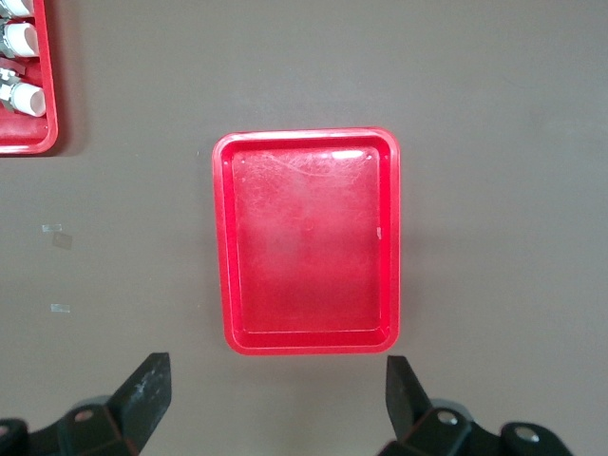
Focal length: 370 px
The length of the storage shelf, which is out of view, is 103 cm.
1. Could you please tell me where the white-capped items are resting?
They are in the red tray at the top left corner.
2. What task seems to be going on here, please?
The gripper seems to be getting ready to move items between the two red trays.
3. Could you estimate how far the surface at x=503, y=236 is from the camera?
~0.553 metres
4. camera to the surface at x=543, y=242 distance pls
~0.553 metres
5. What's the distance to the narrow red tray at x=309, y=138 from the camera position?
~0.522 metres
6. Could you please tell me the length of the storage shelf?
The storage shelf is 103 cm long.
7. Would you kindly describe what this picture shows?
A black two-fingered gripper is over a grey surface with an empty red tray in the middle and part of another red tray holding white-capped items at the top left.
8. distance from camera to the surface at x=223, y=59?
~0.531 metres
